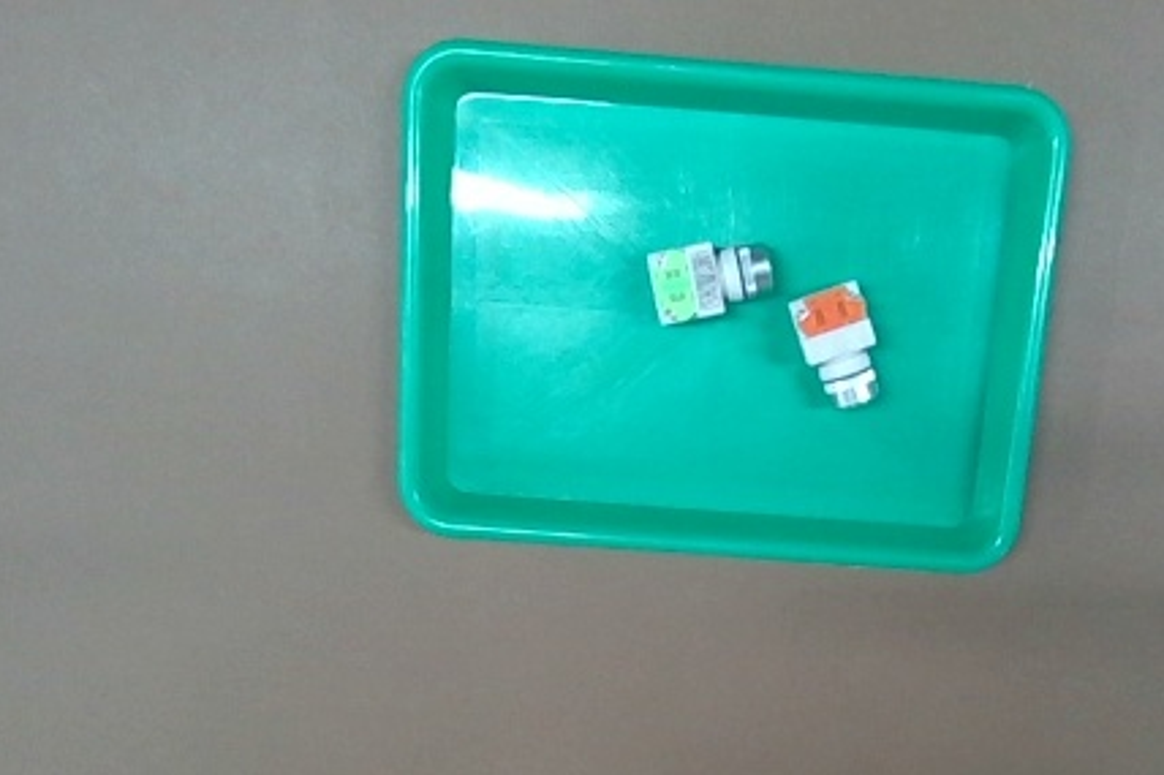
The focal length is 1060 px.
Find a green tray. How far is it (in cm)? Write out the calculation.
Pixel: (564, 417)
Opposite edges: (402, 284), (1042, 332)
Span in pixels = √((1042 − 402)² + (332 − 284)²) = 642 px
True span ≈ 33.5 cm
Depth = focal length × true span ÷ span in pixels = 1060 × 33.5 ÷ 642 = 55.3 cm
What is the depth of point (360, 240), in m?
0.56
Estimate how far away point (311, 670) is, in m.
0.61
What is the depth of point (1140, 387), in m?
0.59
